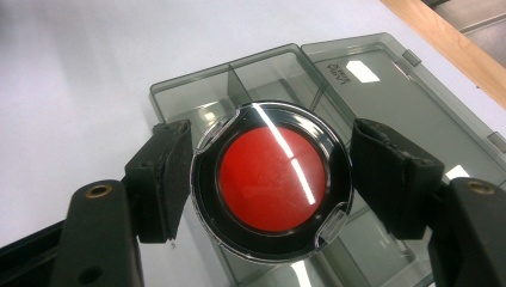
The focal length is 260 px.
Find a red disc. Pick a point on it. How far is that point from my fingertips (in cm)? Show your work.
Where the fingertips would meet: at (273, 158), depth ≈ 11.2 cm
Red disc: at (272, 184), depth ≈ 8.3 cm
Forward = object depth − fingertip depth = 8.3 − 11.2 = -2.9 cm
Right of the fingertips ≈ -0.2 cm
Down from the fingertips ≈ 0.7 cm
Total distance = √(forward² + right² + down²) = √((-2.9)² + (-0.2)² + 0.7²) = 3.0 cm
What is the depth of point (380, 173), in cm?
8.1
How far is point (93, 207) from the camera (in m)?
0.062
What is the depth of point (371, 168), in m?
0.084
